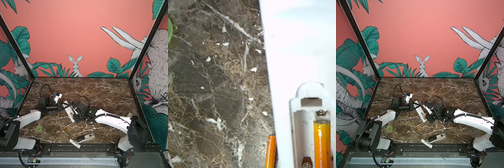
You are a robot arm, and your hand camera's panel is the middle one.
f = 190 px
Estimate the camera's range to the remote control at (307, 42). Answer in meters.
0.096 m
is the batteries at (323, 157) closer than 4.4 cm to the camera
No
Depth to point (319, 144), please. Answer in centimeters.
10.6 cm
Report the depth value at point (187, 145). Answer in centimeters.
29.4 cm
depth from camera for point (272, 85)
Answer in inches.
4.4 in
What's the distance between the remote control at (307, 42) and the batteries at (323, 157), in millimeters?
64 mm
